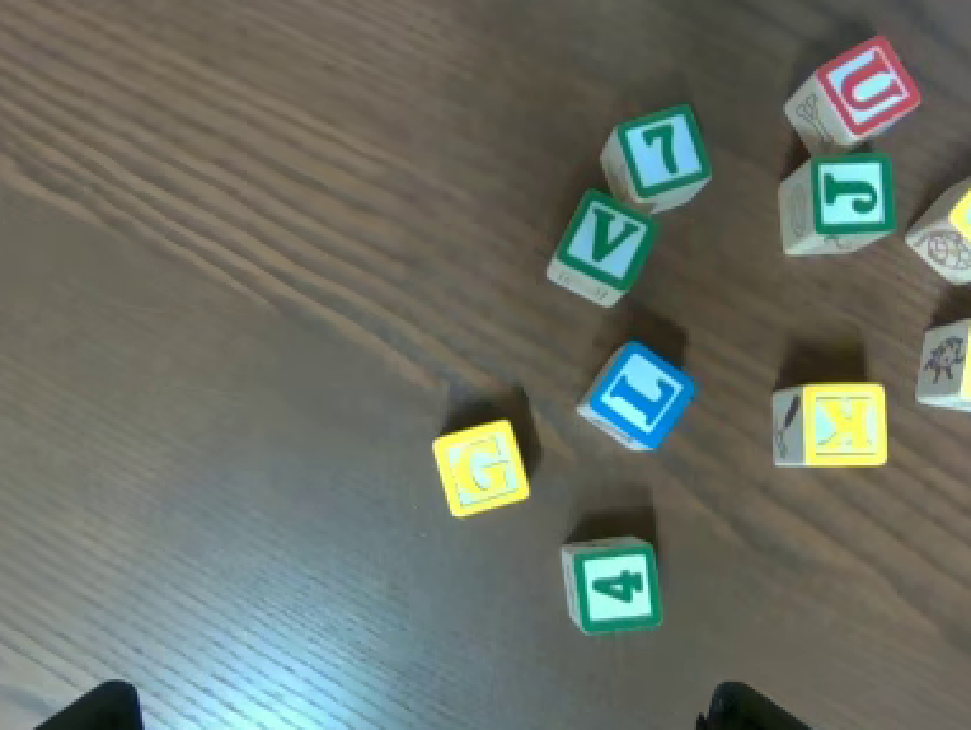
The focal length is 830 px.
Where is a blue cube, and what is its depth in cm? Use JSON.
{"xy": [644, 390], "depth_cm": 30.5}
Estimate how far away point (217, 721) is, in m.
0.337
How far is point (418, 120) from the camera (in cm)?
34.2
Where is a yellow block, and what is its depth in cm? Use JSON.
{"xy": [479, 459], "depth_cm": 30.6}
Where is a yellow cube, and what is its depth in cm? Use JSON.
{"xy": [829, 415], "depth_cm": 30.2}
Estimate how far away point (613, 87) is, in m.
0.339
